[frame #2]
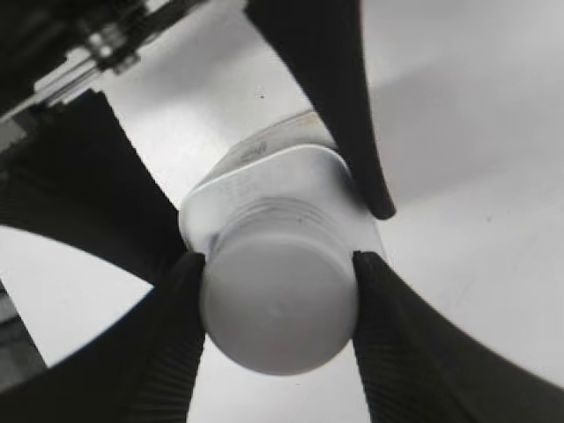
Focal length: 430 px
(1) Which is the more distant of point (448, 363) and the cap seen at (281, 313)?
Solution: cap seen at (281, 313)
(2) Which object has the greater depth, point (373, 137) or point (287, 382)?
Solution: point (287, 382)
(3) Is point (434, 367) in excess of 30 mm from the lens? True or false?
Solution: True
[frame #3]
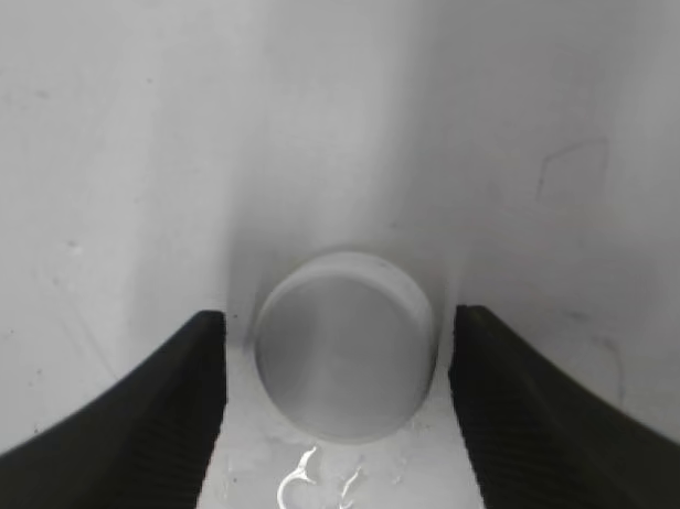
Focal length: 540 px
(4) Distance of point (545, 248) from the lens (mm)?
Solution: 112
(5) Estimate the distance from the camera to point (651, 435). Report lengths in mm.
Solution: 73
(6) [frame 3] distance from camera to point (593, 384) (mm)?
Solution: 115
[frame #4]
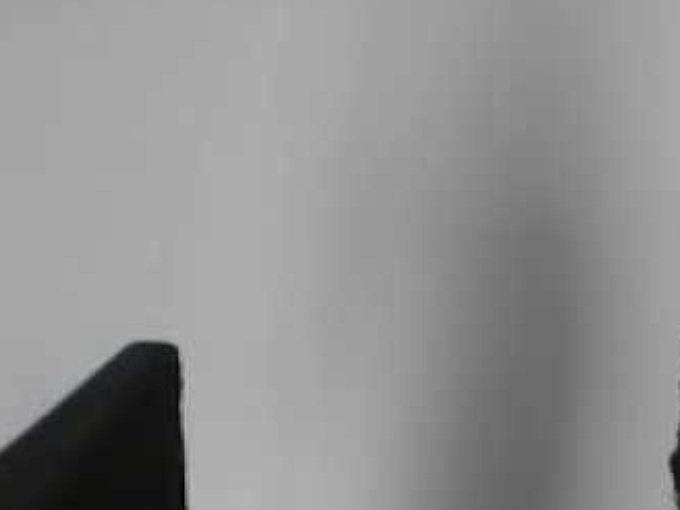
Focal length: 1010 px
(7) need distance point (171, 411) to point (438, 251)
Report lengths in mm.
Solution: 272
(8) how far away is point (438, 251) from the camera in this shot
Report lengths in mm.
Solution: 383
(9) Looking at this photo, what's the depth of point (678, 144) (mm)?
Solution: 384
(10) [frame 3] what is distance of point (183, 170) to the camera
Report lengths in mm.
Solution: 122
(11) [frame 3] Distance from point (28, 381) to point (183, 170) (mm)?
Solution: 67
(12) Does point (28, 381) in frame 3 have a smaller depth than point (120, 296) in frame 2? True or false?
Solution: True
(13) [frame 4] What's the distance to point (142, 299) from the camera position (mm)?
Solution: 385
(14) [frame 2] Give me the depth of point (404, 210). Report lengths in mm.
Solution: 219
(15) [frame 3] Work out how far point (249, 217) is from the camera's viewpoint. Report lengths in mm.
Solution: 121
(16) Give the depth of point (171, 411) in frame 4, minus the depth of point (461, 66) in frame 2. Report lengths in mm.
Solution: -82
